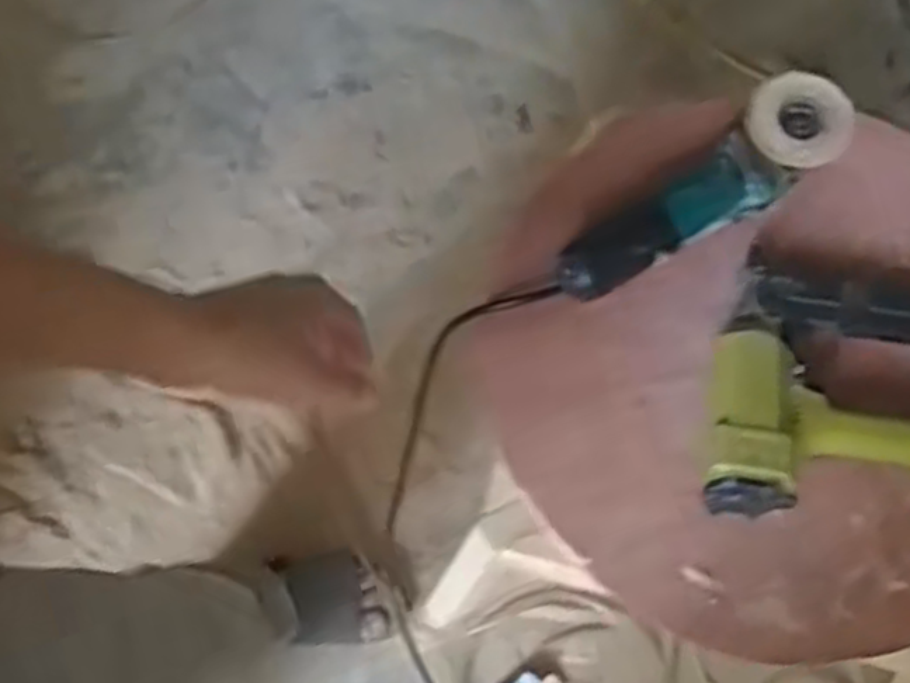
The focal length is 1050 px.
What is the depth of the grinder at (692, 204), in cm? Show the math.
Opposite edges: (559, 287), (842, 88)
Actual span ≈ 31.2 cm
Span in pixels = √((842 − 559)² + (287 − 88)²) = 346 px
Depth = focal length × actual span / span in pixels = 1050 × 31.2 / 346 = 94.7 cm
